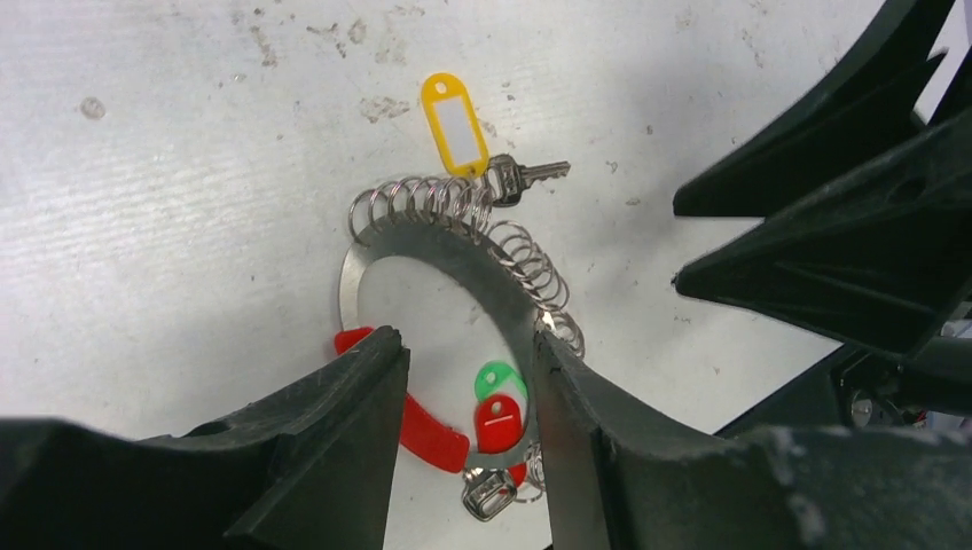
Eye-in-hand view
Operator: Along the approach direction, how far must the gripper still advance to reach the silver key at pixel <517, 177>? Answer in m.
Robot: 0.111 m
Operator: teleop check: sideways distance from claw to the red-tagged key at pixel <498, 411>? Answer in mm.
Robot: 12 mm right
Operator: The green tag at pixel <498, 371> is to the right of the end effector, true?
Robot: yes
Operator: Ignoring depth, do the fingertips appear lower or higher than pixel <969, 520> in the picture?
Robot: higher
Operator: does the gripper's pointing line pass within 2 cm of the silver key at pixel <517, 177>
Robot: no
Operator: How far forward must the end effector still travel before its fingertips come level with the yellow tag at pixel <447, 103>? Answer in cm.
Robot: 12.3 cm
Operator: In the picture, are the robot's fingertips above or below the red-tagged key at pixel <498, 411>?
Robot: above
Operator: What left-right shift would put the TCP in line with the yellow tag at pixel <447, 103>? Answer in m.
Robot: 0.013 m left
